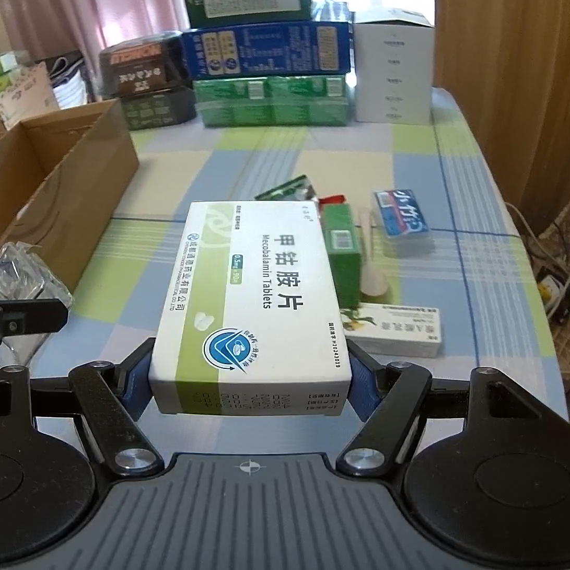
Which edge of the photo, right or left, is the smaller box @ (379, 328) farther from?
left
Which way should a virtual pan shift the view, right or left, so that the smaller box @ (379, 328) drifts toward the centre?
right
